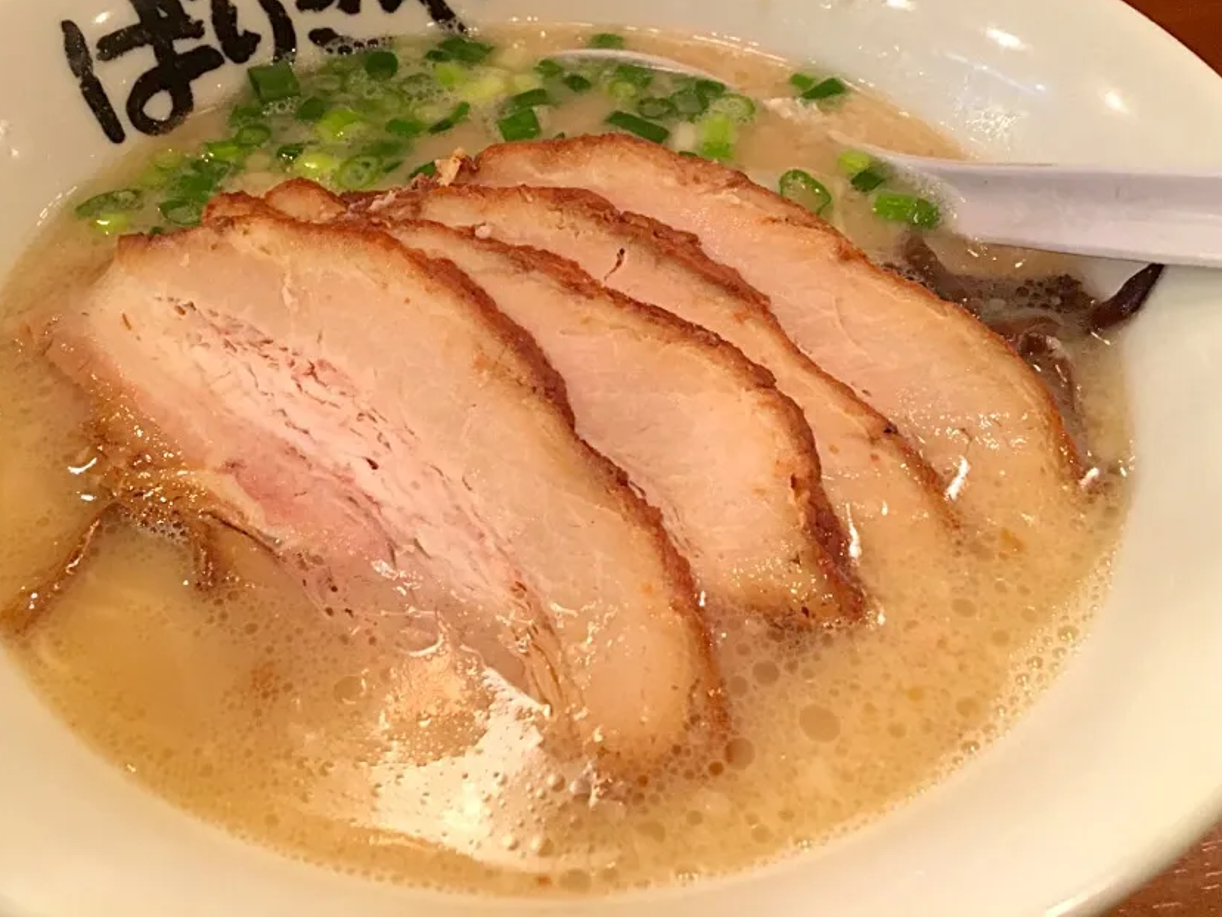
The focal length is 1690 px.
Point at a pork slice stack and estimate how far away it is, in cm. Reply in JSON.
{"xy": [567, 409], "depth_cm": 22.0}
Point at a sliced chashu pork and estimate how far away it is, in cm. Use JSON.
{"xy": [403, 452], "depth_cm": 22.5}
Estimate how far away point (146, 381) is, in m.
0.246
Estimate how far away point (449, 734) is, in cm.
21.4
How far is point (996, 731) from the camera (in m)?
0.211
